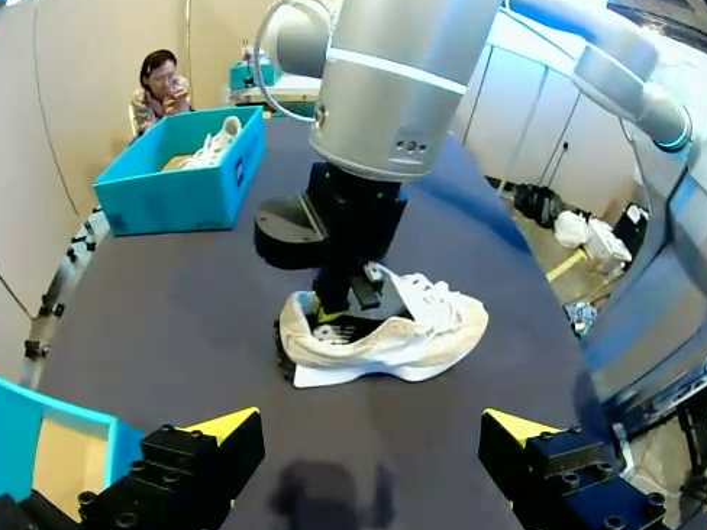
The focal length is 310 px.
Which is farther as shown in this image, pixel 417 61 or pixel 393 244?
pixel 393 244

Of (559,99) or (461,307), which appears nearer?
(461,307)

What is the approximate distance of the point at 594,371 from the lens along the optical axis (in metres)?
0.626

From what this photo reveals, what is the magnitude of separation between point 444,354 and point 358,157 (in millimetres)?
276

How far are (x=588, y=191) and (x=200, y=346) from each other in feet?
9.939

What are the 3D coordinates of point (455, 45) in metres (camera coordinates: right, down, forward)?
(0.054, -0.128, 0.135)

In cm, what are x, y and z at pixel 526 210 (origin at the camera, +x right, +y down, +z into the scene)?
(140.4, -48.1, 220.7)

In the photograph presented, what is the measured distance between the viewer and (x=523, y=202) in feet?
7.257

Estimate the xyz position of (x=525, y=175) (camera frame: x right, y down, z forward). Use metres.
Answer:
(1.435, -0.799, 2.243)

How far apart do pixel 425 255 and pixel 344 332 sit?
256 mm

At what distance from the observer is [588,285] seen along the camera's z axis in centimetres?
175.0

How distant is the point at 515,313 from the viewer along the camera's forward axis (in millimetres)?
481

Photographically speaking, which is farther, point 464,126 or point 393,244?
point 464,126

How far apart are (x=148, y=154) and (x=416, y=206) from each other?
0.696m

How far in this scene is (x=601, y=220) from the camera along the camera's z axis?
89.27 inches

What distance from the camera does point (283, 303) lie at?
17.88 inches

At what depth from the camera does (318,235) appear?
0.233 metres

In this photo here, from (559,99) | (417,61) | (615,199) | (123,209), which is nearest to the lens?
(417,61)

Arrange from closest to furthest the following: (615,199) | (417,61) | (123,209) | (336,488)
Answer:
(417,61)
(336,488)
(123,209)
(615,199)

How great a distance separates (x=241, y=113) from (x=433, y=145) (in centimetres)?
71.2

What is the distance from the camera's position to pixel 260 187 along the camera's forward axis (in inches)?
26.49

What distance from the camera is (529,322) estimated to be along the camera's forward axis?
1.540 ft

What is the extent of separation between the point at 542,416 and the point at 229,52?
9.434ft
